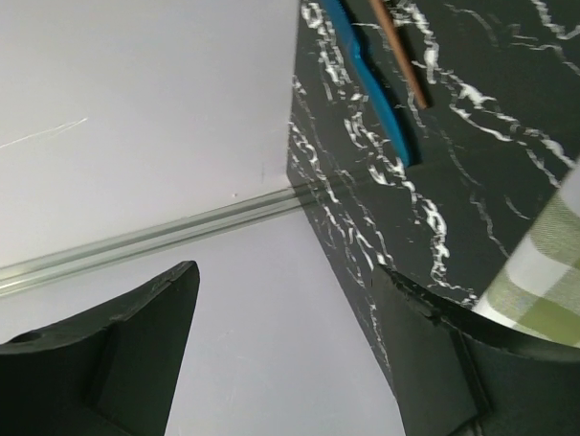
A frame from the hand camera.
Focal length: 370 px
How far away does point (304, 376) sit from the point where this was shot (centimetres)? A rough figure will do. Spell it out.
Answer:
forty-nine centimetres
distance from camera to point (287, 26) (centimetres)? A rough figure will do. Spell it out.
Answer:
forty centimetres
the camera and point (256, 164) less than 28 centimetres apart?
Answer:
nope
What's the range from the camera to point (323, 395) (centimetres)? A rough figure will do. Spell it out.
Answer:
forty-eight centimetres
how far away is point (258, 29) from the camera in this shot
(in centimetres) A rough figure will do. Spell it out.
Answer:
thirty-nine centimetres
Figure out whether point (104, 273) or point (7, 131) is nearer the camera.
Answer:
point (7, 131)
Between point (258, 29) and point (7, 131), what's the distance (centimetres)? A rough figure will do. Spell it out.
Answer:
twenty-seven centimetres
